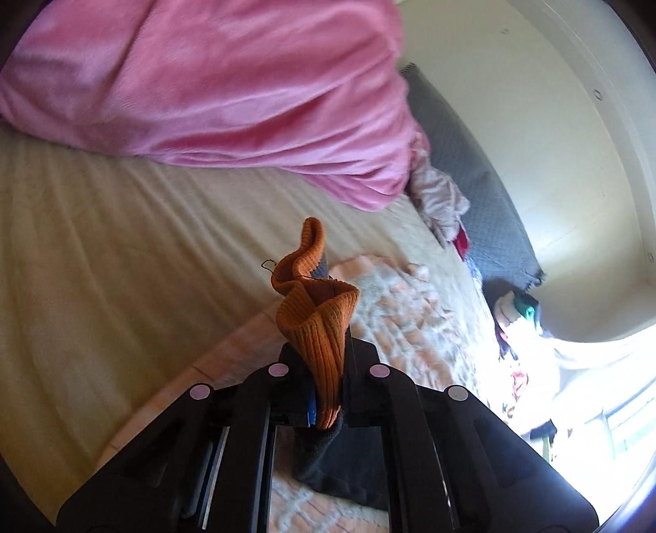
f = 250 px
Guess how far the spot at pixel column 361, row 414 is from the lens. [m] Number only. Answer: 0.063
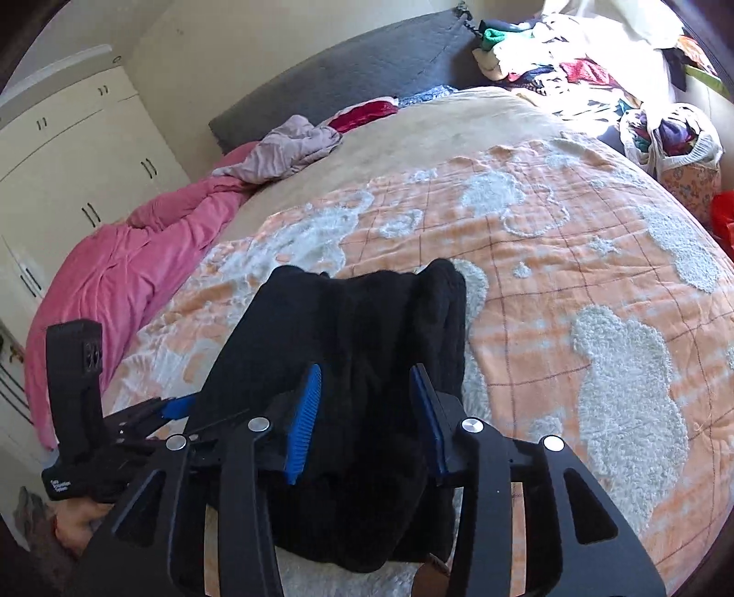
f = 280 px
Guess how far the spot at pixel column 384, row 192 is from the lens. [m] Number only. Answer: 0.490
